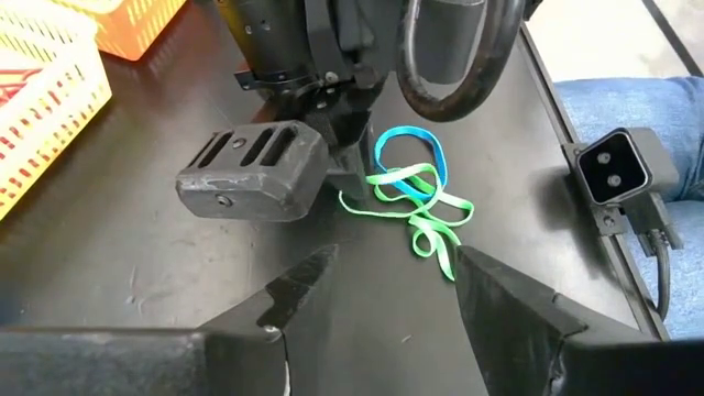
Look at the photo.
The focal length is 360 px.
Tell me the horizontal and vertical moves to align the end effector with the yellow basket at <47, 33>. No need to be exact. Left 8 inches, up 3 inches
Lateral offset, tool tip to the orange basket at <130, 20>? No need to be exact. Left 6 inches
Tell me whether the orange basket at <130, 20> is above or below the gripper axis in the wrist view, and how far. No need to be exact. Up 4 inches
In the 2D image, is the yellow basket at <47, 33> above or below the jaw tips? Above
